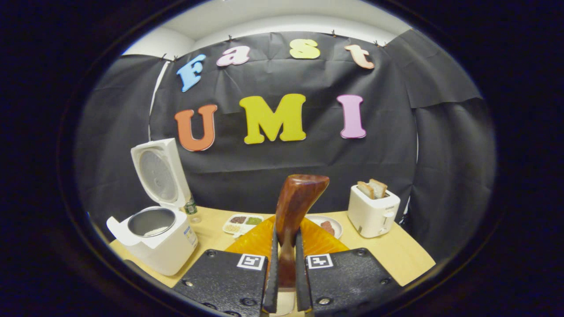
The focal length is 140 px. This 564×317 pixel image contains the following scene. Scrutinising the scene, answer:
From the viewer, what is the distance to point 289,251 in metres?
0.10

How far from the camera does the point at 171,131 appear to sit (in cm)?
71.1

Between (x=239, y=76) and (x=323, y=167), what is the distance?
81.1 cm

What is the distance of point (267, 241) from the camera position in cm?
8.9

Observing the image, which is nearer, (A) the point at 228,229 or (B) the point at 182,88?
(A) the point at 228,229

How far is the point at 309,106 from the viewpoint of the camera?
0.72 m

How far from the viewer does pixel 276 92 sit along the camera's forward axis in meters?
0.71

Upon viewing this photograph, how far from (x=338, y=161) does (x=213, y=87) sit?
91.4cm

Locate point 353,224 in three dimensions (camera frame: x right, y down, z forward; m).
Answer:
(0.278, 0.283, 0.467)

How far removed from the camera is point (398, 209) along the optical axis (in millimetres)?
708

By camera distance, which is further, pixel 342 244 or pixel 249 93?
pixel 249 93

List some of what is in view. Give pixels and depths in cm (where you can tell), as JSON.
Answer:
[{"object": "wooden spoon", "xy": [294, 207], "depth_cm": 9.2}, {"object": "open rice cooker", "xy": [154, 239]}]

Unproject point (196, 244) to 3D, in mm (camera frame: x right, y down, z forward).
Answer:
(-293, 311, 324)

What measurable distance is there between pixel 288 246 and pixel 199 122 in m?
0.87

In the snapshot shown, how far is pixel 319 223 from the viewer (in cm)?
51.1

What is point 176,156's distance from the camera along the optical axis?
0.30 metres

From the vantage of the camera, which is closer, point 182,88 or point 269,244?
point 269,244

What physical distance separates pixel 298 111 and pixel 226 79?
0.51 meters
